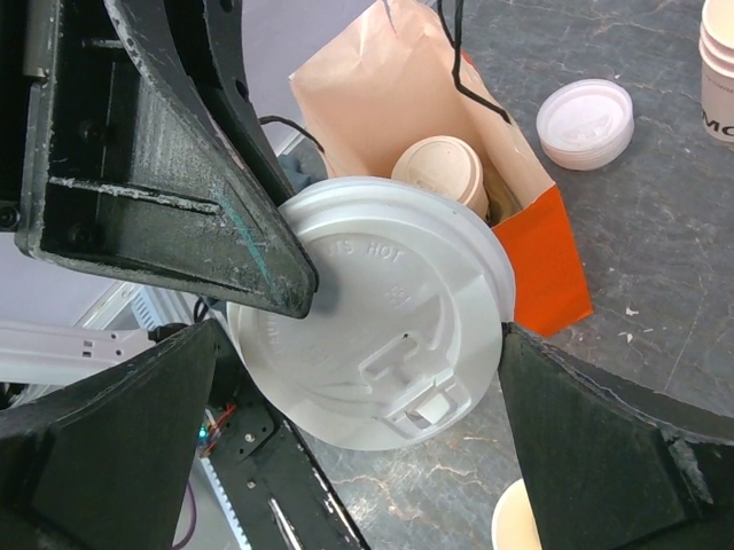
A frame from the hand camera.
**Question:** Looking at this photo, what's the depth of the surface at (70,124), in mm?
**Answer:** 135 millimeters

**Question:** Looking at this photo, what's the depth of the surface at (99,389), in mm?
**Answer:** 91 millimeters

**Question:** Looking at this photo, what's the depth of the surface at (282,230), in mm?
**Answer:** 130 millimeters

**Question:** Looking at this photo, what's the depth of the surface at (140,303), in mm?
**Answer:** 778 millimeters

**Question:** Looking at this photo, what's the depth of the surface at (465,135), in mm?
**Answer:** 504 millimeters

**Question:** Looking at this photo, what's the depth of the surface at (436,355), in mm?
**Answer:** 147 millimeters

